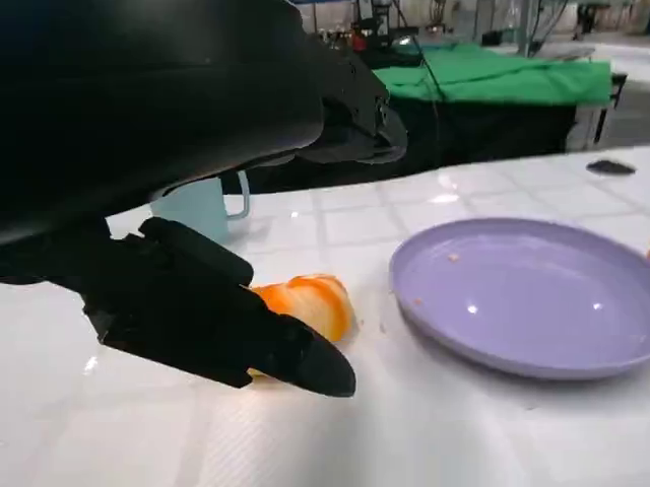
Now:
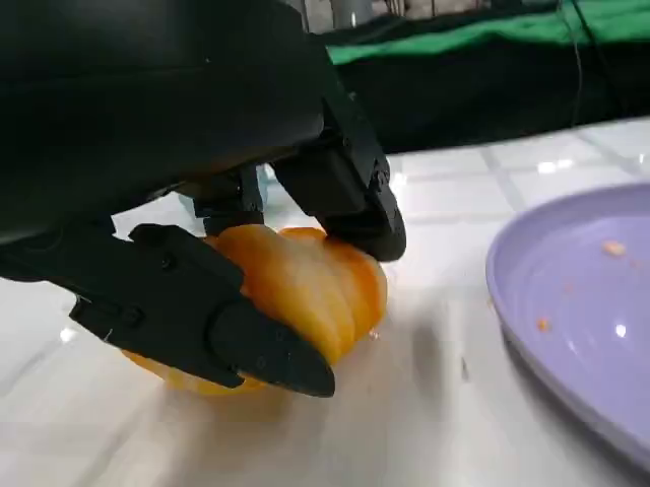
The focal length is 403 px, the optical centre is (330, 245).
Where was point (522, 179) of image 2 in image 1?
[402, 210]
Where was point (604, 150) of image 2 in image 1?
[452, 187]
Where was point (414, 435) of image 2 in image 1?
[362, 362]
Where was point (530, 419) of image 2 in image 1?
[415, 347]
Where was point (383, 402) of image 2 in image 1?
[343, 350]
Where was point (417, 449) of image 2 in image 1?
[365, 368]
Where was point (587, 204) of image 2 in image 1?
[439, 233]
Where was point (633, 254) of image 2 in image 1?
[462, 260]
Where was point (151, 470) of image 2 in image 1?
[224, 401]
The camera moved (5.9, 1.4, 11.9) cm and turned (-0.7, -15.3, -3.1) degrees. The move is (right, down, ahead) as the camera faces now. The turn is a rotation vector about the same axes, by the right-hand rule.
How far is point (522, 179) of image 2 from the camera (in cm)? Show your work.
Match in image 1: (402, 210)
Lens distortion: small
Without the rotation = (402, 210) rotated by (0.7, 15.3, 3.1) degrees = (524, 209)
Shift in y = 209 - 179 = 30 px
Pixels from centre = 209 - 245 = -36 px
Depth = (focal length * move down - pixels from centre * move ahead) / shift = (403 * 1.4 - (-36) * 11.9) / 30 = (564.2 - (-428.4)) / 30 = 992.6 / 30 = 33.1 cm
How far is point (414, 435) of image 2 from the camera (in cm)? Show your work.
Match in image 1: (362, 362)
Lens distortion: small
Without the rotation = (362, 362) rotated by (0.7, 15.3, 3.1) degrees = (468, 368)
Shift in y = 368 - 435 = -67 px
Pixels from centre = 368 - 245 = 123 px
Depth = (focal length * move down - pixels from centre * move ahead) / shift = (403 * 1.4 - 123 * 11.9) / (-67) = (564.2 - 1463.7) / (-67) = -899.5 / (-67) = 13.4 cm
